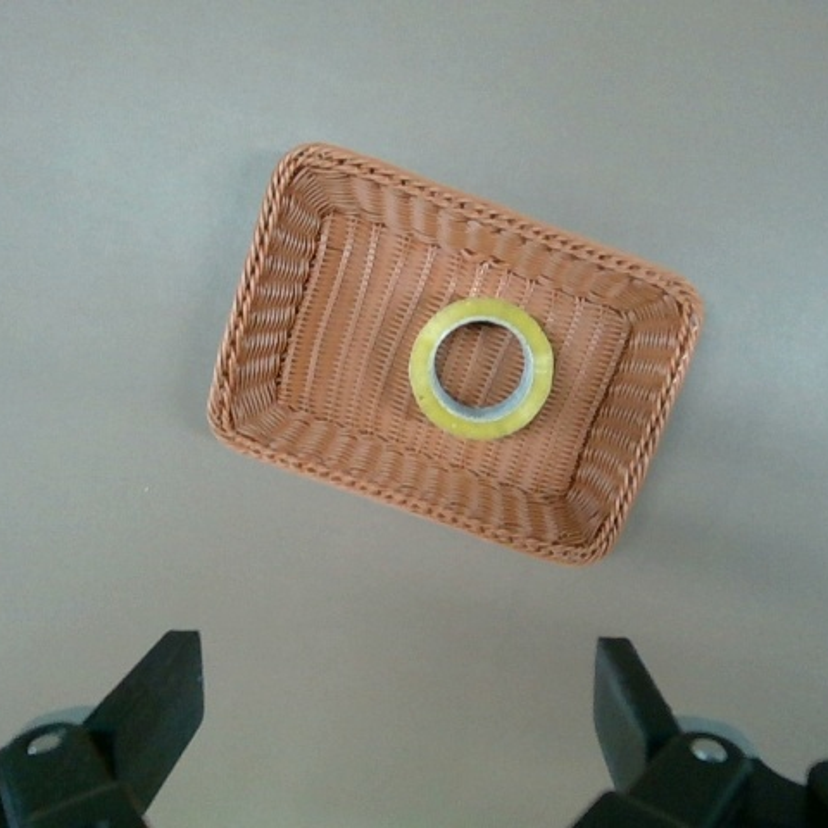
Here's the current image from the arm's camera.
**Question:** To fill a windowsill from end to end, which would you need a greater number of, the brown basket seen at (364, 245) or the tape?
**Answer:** the tape

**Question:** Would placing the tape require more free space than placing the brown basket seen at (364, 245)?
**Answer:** no

